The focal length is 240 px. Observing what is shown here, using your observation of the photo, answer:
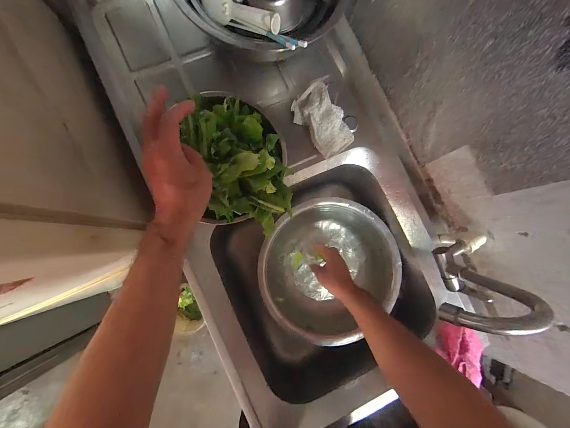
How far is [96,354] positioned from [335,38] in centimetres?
67.6

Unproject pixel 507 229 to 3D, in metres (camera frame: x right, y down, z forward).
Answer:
(0.371, 0.025, 0.400)

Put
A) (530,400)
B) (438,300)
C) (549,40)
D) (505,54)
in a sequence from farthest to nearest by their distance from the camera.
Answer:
(530,400) → (438,300) → (505,54) → (549,40)

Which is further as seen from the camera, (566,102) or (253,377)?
(253,377)

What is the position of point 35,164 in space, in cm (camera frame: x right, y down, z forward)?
(-30.4, -6.0, 29.4)

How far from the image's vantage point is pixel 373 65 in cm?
53.4

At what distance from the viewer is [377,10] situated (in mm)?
456

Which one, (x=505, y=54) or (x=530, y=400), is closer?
(x=505, y=54)

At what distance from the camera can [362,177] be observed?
575 millimetres

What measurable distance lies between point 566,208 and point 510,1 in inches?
10.47

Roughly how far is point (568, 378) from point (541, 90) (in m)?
0.481

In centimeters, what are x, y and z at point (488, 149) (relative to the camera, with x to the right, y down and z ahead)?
(31.3, -9.9, 36.9)

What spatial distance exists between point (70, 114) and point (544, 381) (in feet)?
3.154

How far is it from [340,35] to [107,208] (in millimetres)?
596

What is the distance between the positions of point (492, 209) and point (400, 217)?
163 millimetres

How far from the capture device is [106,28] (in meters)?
0.489

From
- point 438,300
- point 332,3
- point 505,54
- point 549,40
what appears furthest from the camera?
point 438,300

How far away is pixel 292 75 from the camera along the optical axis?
1.747ft

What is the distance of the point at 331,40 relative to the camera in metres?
0.537

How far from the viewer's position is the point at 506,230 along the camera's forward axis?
403 mm

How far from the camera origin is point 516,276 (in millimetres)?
418

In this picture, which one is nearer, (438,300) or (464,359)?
(464,359)

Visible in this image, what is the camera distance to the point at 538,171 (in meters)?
0.322
